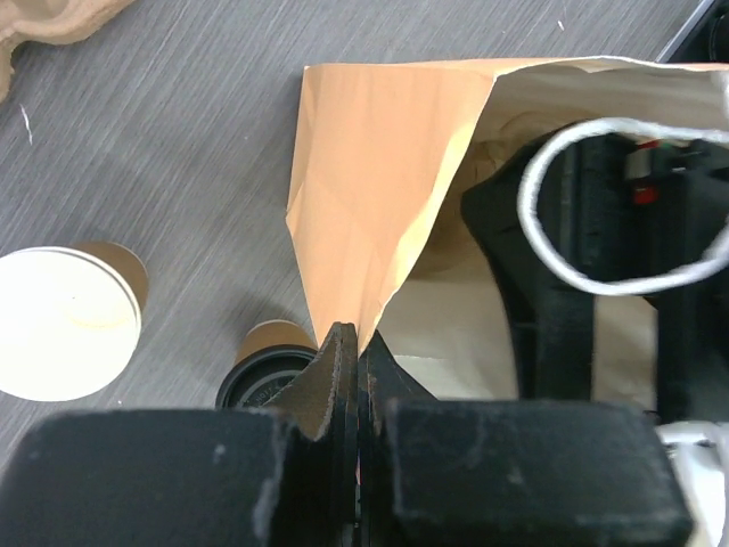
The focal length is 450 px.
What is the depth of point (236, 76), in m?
0.33
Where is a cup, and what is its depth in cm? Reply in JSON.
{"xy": [74, 301], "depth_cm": 24.7}
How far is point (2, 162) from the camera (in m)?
0.31
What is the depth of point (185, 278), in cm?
35.9
